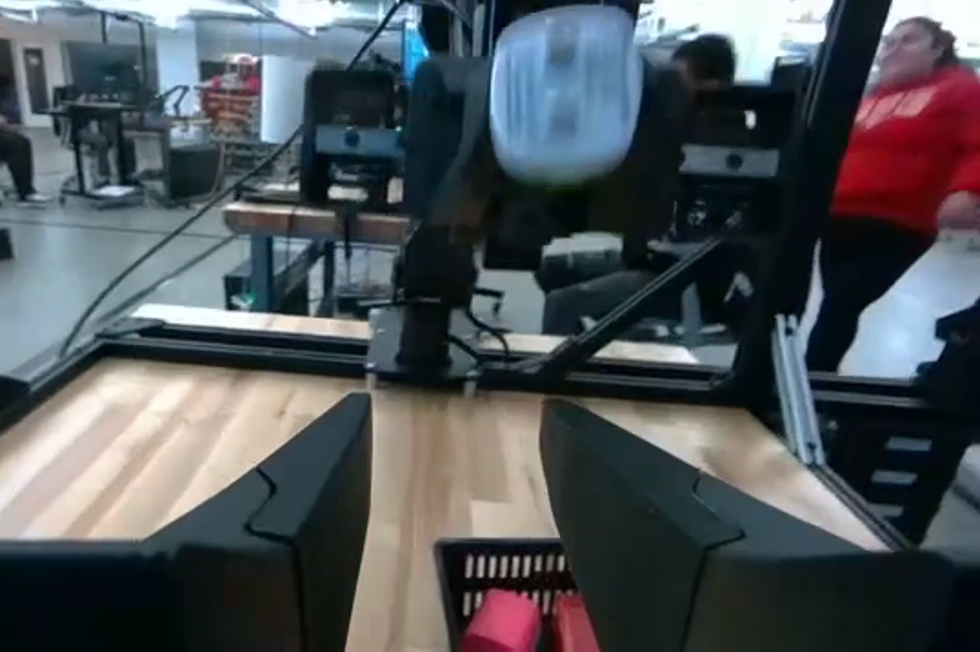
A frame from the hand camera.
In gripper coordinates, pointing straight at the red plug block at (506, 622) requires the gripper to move down.
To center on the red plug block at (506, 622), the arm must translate right.
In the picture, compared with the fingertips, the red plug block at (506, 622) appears lower.
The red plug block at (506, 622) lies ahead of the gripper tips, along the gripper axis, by 15.0 cm.
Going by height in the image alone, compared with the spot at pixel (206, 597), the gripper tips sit higher.
